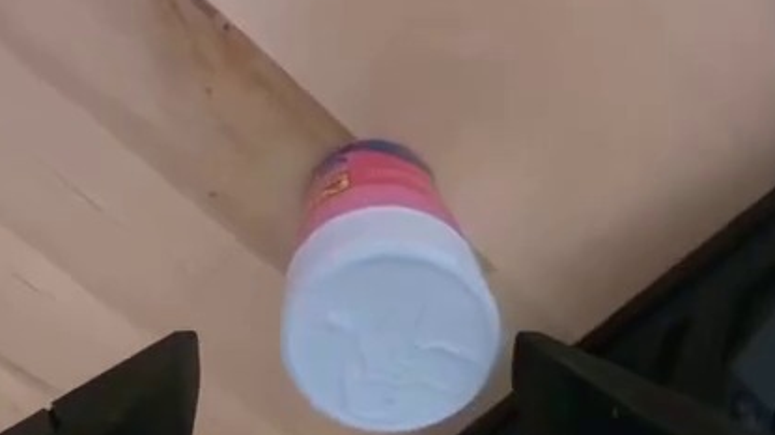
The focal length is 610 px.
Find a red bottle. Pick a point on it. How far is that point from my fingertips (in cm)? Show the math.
Where the fingertips would meet: pixel (362, 353), depth ~ 10.9 cm
Red bottle: pixel (383, 292), depth ~ 9.8 cm
Forward = object depth - fingertip depth = 9.8 - 10.9 = -1.1 cm
Right of the fingertips ~ 0.2 cm
Down from the fingertips ~ -1.2 cm
Straight-line distance = sqrt(forward**2 + right**2 + down**2) = sqrt((-1.1)**2 + 0.2**2 + (-1.2)**2) = 1.6 cm
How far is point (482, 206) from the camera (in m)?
0.172
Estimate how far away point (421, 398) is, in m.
0.104
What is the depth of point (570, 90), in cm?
15.8
